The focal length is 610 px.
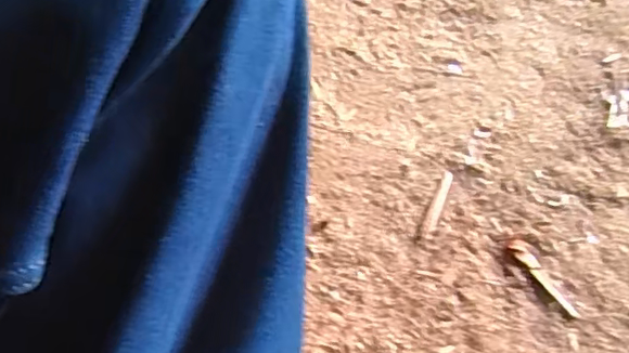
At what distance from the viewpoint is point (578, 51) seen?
0.847 metres

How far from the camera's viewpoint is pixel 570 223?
2.133ft

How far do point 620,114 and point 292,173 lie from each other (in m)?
0.627

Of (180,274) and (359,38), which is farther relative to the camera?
(359,38)

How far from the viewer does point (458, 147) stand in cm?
71.8

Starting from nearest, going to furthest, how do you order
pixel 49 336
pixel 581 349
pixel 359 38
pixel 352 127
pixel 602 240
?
pixel 49 336 < pixel 581 349 < pixel 602 240 < pixel 352 127 < pixel 359 38

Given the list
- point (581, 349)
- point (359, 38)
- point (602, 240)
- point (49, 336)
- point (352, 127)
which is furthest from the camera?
point (359, 38)

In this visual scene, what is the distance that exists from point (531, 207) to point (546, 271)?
0.258 ft

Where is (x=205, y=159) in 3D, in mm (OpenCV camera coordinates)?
(-41, -6, 228)

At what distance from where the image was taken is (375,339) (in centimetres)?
55.5

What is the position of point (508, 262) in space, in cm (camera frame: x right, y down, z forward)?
(19.6, 8.7, 61.9)

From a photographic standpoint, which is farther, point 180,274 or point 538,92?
point 538,92

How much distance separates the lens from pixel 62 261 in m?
0.219

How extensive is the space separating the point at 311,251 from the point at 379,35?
363mm

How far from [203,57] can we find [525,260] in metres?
0.491

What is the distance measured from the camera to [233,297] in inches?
10.33

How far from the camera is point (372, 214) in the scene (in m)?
0.653

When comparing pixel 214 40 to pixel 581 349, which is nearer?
pixel 214 40

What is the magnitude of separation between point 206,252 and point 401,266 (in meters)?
0.393

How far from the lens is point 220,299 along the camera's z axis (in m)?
0.260

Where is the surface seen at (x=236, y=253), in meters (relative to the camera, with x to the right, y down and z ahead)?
(-0.033, 0.033, 0.262)

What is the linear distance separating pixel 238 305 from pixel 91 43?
124mm

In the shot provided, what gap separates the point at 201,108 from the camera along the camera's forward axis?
22.4cm
